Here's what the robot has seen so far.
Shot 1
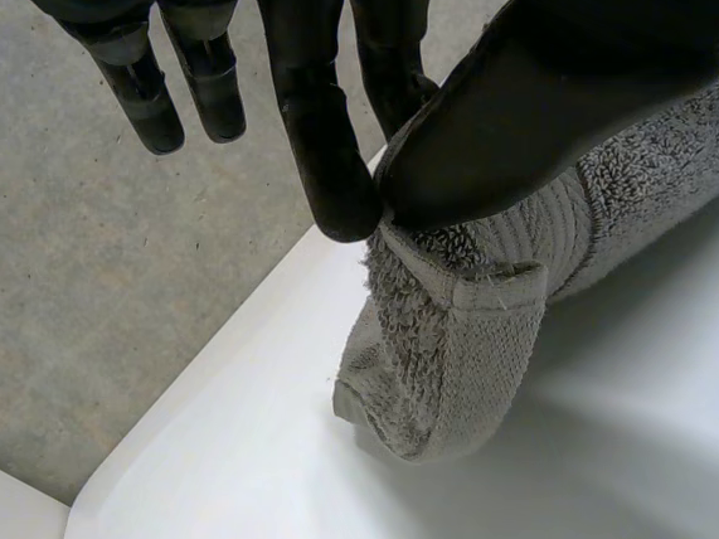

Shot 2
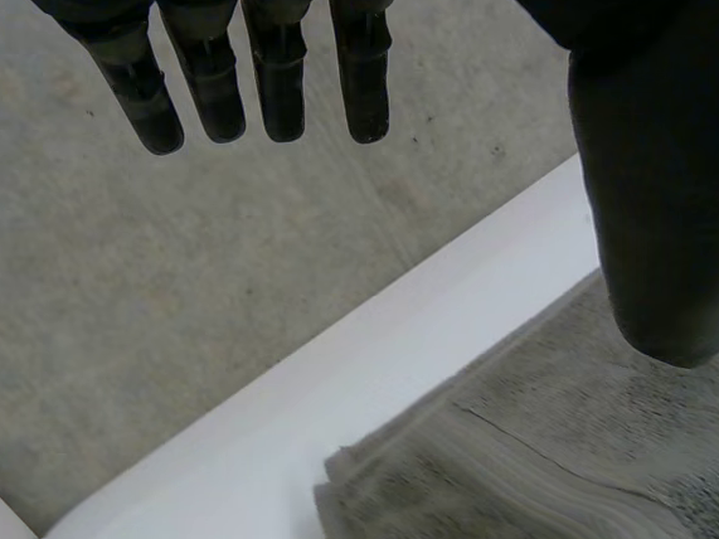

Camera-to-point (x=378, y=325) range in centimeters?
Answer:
57.3
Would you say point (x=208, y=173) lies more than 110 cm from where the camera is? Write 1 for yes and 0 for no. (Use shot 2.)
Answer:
0
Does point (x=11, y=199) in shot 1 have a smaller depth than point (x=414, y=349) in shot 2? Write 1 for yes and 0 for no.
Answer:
0
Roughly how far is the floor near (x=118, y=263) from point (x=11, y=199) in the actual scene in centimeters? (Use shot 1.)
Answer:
13.7
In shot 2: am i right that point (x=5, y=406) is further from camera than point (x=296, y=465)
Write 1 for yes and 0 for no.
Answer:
1
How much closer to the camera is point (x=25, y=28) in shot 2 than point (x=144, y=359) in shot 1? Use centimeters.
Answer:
10.9
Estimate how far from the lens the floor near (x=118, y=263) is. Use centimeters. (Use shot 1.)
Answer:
64.5
